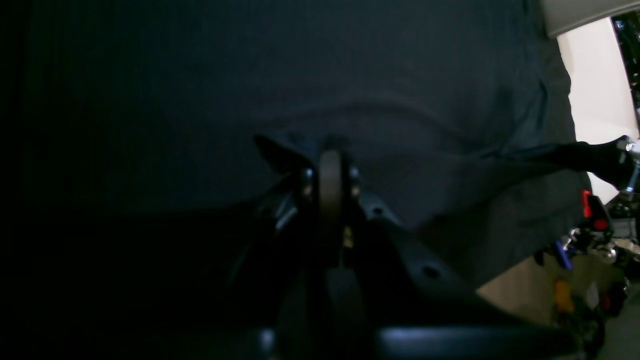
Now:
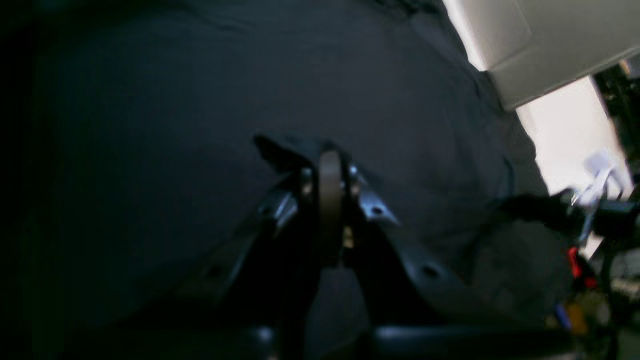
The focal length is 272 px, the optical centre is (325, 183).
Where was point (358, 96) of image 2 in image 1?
out of view
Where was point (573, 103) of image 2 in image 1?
[615, 55]
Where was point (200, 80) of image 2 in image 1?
out of view
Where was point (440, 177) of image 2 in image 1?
[474, 75]
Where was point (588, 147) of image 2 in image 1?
[621, 103]
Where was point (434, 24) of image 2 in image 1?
out of view
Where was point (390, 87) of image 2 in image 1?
out of view
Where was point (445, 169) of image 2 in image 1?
[480, 69]
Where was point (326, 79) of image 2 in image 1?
out of view
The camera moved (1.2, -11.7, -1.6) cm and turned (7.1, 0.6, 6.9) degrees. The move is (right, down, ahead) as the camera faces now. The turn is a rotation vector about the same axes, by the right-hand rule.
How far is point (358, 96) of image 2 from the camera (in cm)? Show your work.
Match in image 1: out of view, so can't triangulate
Depth: about 36.8 cm
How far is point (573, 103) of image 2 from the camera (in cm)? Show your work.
Match in image 1: (615, 55)
Lens distortion: too large to triangulate
Depth: about 80.6 cm
